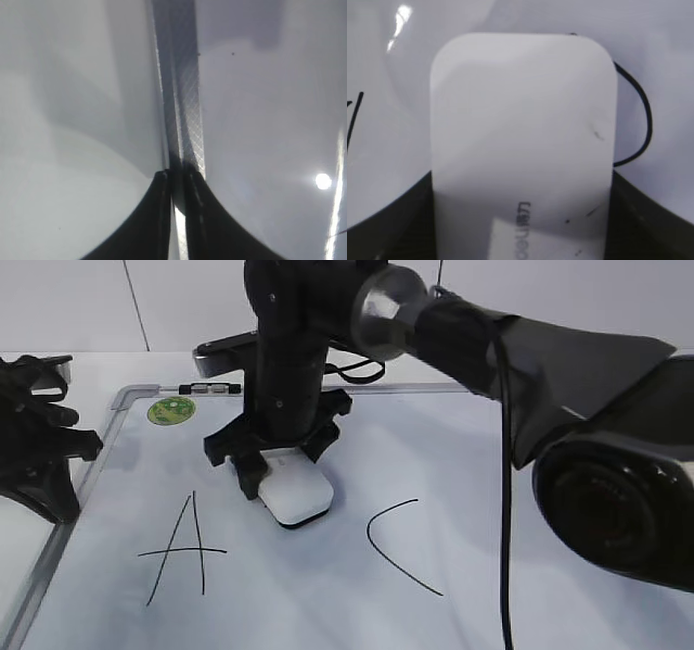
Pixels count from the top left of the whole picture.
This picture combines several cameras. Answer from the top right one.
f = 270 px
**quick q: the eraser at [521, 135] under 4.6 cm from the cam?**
no

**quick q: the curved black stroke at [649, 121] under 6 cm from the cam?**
no

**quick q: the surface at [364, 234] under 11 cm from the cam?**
yes

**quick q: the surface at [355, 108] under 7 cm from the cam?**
no

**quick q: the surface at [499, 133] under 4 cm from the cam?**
no

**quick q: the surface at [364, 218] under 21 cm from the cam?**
yes

